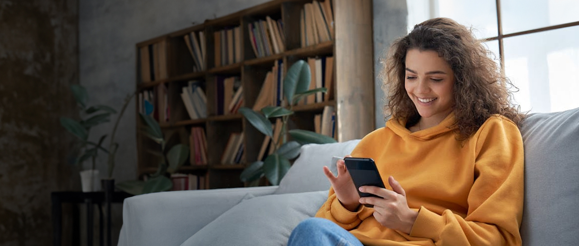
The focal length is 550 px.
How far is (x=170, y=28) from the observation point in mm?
4371

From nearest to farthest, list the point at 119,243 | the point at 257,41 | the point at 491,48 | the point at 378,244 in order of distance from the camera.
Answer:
the point at 378,244 → the point at 119,243 → the point at 491,48 → the point at 257,41

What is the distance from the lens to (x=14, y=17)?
4637mm

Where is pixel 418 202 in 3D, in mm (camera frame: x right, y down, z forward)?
(320, 197, 1370)

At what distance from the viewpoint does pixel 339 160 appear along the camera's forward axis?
54.9 inches

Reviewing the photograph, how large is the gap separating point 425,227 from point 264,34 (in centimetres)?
233

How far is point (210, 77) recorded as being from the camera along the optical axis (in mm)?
3693

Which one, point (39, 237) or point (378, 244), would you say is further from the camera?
point (39, 237)

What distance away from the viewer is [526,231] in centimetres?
125

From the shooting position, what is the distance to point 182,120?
13.4 feet

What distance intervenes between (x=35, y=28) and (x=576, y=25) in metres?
4.22

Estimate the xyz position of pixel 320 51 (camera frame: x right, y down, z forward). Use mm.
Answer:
(172, -392, 3049)

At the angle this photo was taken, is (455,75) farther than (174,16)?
No

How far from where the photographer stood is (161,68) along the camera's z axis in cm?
409

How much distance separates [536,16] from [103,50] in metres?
3.66

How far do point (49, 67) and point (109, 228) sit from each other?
1931mm

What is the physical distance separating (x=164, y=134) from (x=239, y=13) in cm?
118

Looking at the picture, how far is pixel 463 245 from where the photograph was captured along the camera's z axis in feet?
3.76

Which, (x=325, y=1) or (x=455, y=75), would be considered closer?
(x=455, y=75)

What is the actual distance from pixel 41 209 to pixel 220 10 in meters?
2.34

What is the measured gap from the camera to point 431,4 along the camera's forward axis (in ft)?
9.51

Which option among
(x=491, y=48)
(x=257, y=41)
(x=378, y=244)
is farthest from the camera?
(x=257, y=41)

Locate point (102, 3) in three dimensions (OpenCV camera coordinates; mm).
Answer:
(-1677, -1075, 4961)
